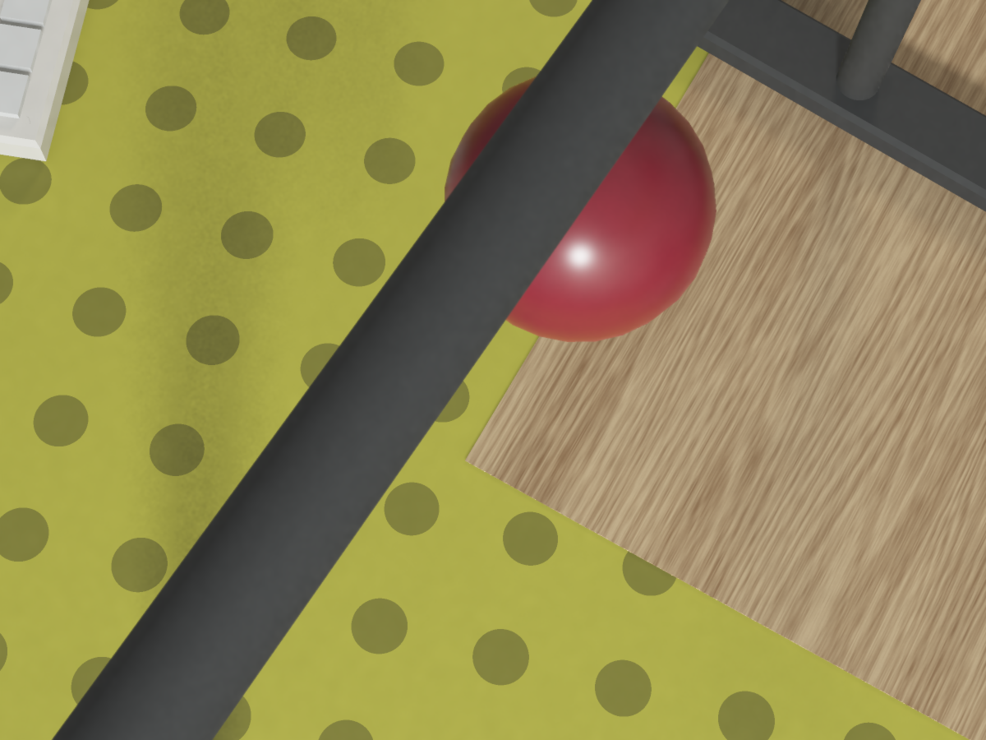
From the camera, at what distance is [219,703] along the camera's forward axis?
21.5 centimetres

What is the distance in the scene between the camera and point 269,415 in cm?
61.9

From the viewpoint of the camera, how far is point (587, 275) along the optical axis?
0.866 feet

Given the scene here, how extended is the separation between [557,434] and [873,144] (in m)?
0.16

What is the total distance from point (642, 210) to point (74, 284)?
408 millimetres

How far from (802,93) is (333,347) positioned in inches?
7.72

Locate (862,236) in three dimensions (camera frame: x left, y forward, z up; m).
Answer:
(-0.134, 0.648, 0.048)

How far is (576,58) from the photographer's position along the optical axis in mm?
243

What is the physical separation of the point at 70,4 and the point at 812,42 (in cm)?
27.4

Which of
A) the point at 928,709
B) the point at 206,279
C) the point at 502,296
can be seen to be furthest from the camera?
the point at 206,279

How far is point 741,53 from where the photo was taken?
2.163 ft

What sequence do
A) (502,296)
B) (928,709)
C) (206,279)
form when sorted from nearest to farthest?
1. (502,296)
2. (928,709)
3. (206,279)

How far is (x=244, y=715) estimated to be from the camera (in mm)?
583

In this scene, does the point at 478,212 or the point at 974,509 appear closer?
the point at 478,212

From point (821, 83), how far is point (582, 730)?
0.25 metres

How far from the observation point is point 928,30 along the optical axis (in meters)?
0.68

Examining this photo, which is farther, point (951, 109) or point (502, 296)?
point (951, 109)

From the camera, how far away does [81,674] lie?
23.08 inches

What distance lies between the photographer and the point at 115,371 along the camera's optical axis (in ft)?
2.04

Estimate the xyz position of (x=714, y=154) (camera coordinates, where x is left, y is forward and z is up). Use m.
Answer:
(-0.082, 0.657, 0.079)

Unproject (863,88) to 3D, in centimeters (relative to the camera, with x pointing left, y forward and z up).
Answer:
(-13.4, 64.5, 10.2)

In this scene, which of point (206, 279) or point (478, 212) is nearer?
point (478, 212)

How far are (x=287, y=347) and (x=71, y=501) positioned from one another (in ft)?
0.30
